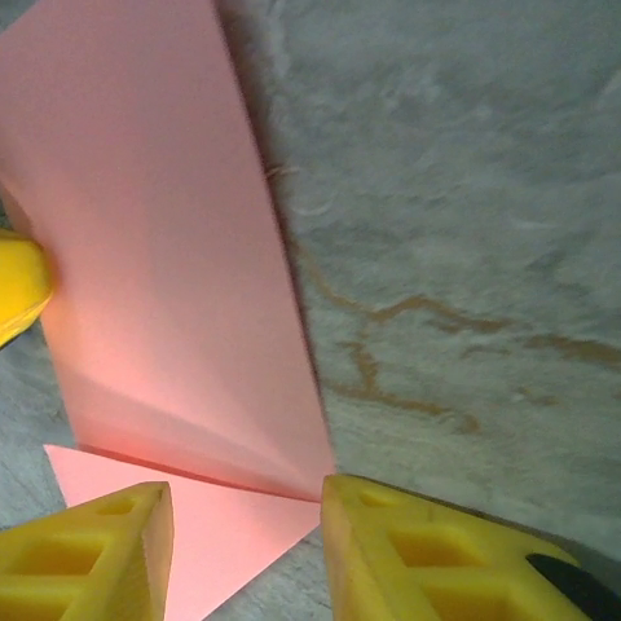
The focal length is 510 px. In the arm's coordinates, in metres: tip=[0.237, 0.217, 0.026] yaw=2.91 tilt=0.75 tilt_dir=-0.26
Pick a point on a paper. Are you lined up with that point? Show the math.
Paper: at (104, 104)
Going straight down, the gripper lands at: (288, 468)
Offset right in the picture ≈ -0.045 m
Offset up in the picture ≈ 0.069 m
Picture right, in the arm's axes = (cos(yaw), sin(yaw)) = (cos(2.91), sin(2.91)) = (-0.973, 0.230)
Picture up, in the arm's axes = (-sin(yaw), cos(yaw)) = (-0.230, -0.973)
Move = offset right * picture right + offset up * picture up = -0.045 * (-0.973, 0.230) + 0.069 * (-0.230, -0.973) = (0.028, -0.077) m
Goal = tip + move = (0.237, 0.217) + (0.028, -0.077) = (0.265, 0.140) m
Length of the move = sqrt(0.028^2 + (-0.077)^2) = 0.082 m
Lined up (within 0.02 m)? 0.082 >= 0.02, so no
